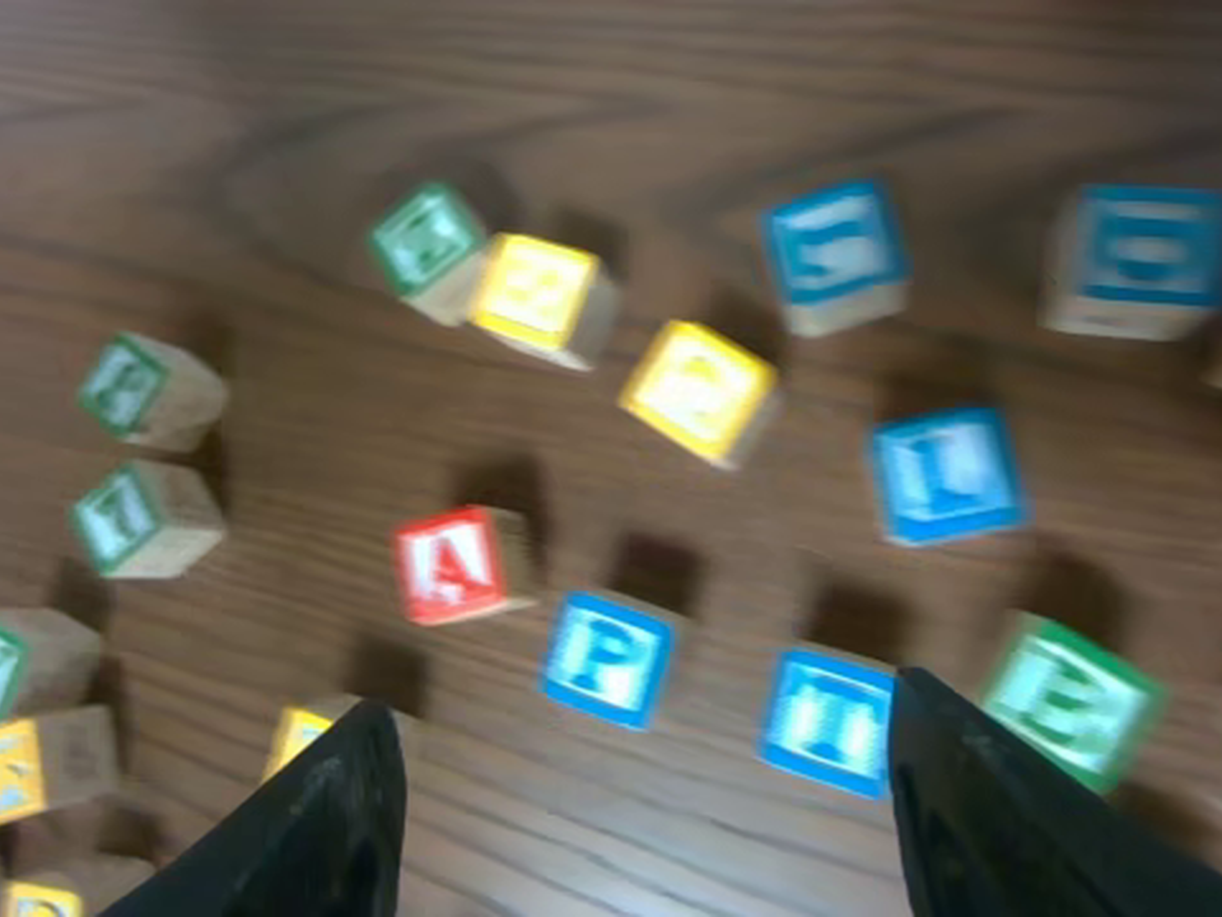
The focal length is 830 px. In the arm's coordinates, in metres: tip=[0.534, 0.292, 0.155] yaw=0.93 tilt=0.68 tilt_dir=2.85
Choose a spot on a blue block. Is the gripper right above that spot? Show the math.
Blue block: pixel (823, 739)
Where the gripper would land: (761, 677)
Gap right in the image ≈ 0.019 m
Gap up in the image ≈ -0.013 m
Image right, in the arm's axes = (cos(yaw), sin(yaw)) = (cos(0.93), sin(0.93)) = (0.598, 0.802)
Image up, in the arm's axes = (-sin(yaw), cos(yaw)) = (-0.802, 0.598)
Move = gap right × image right + gap up × image up = 0.019 × (0.598, 0.802) + (-0.013) × (-0.802, 0.598) = (0.022, 0.007) m
New position = tip + move = (0.534, 0.292) + (0.022, 0.007) = (0.556, 0.299) m
Length of the move = √(0.022² + 0.007²) = 0.023 m
Lined up (within 0.02 m)? 0.023 ≥ 0.02, so no
